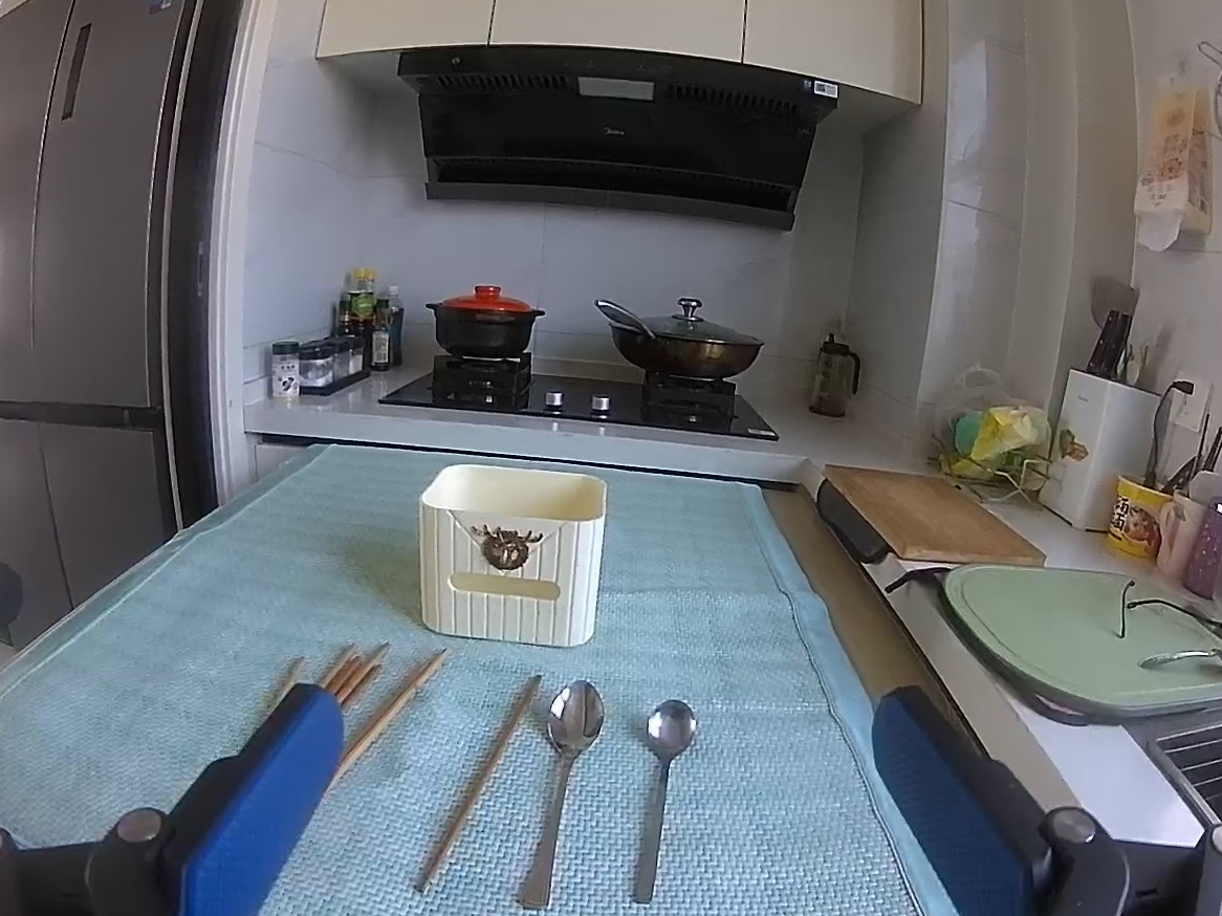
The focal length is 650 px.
How far into the scene is the red-lidded pot, counting from the camera?
A. 370 millimetres
B. 680 millimetres
C. 2302 millimetres
D. 1251 millimetres
D.
need width of the red-lidded pot
A. 94 millimetres
B. 996 millimetres
C. 206 millimetres
D. 453 millimetres
C.
I'd like to know which is nearer the camera: the green tray or the wooden board near 920,516.
A. the green tray
B. the wooden board
A.
